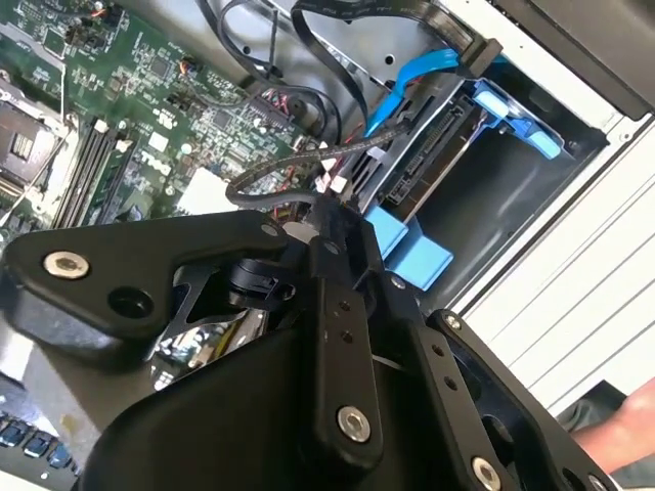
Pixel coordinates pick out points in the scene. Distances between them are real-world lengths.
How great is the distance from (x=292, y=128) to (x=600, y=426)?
1.961ft

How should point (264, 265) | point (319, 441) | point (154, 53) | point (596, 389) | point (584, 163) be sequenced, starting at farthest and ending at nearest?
point (596, 389), point (154, 53), point (584, 163), point (264, 265), point (319, 441)

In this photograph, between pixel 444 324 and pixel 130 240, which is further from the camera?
pixel 444 324

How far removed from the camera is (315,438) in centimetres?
6.1

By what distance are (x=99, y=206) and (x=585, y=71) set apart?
355 mm

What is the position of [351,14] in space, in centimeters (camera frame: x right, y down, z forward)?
(1.1, -9.5, 16.7)

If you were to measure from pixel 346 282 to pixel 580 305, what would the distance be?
1.231ft

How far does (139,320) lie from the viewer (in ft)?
0.224

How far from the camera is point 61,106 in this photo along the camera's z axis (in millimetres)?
326

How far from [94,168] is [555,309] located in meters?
0.437

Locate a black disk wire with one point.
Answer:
[292, 161]

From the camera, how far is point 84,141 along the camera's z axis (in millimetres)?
330

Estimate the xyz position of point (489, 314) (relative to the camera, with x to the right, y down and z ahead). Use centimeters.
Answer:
(16.3, 7.1, 40.2)

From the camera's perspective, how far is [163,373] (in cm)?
41.4

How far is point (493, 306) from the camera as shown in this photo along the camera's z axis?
39.9 centimetres

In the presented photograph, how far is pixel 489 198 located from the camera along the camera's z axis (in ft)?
0.811

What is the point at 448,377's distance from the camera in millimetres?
84

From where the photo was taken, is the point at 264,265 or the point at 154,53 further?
the point at 154,53
